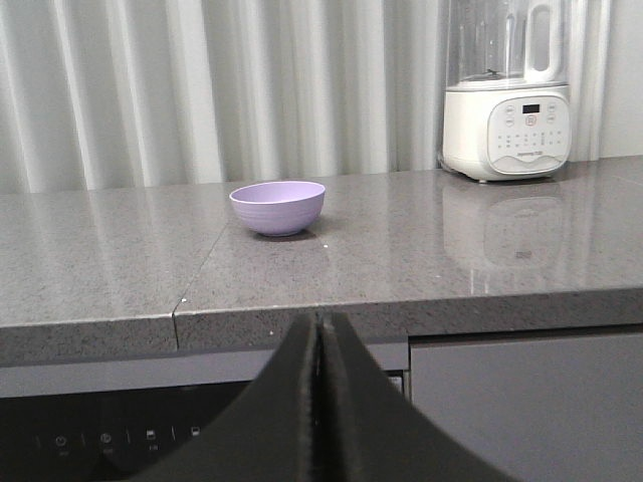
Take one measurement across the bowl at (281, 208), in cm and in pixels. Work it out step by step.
Actual span ≈ 11.6 cm
Opposite edges: (233, 208), (320, 208)
Span in pixels = 320 - 233 = 87 px
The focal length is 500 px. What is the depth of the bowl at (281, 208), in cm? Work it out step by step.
Distance = focal length · actual span / span in pixels = 500 · 11.6 / 87 = 66.7 cm
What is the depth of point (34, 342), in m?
0.475
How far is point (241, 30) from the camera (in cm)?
101.4
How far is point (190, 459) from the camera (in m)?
0.062
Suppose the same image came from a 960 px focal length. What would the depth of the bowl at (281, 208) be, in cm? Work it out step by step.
Distance = focal length · actual span / span in pixels = 960 · 11.6 / 87 = 128.0 cm
